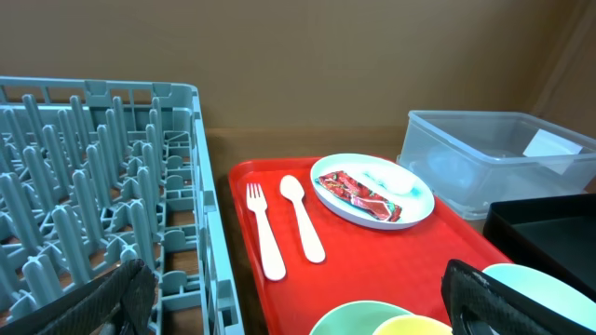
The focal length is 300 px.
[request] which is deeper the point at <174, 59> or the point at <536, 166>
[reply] the point at <174, 59>
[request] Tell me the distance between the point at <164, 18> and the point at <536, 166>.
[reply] about 605 millimetres
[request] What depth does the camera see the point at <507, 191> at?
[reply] about 435 millimetres
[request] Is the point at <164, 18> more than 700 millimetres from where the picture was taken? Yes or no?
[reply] no
